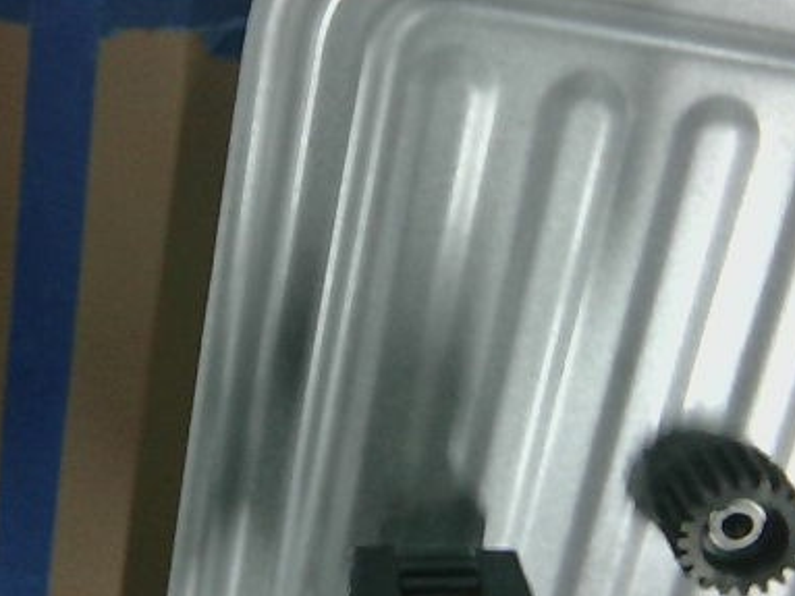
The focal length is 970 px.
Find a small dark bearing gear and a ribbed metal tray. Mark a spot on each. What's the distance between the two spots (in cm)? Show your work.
Small dark bearing gear: pixel (735, 522), depth ≈ 15.0 cm
Ribbed metal tray: pixel (615, 154), depth ≈ 14.4 cm
Offset in the image plane ≈ 6.0 cm
Depth offset = 15.0 - 14.4 = 0.6 cm
Straight-line distance = √(offset in the image plane² + depth offset²) = √(6.0² + 0.6²) = 6.0 cm
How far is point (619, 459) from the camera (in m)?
0.157
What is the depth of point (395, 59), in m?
0.140
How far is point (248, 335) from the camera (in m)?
0.147
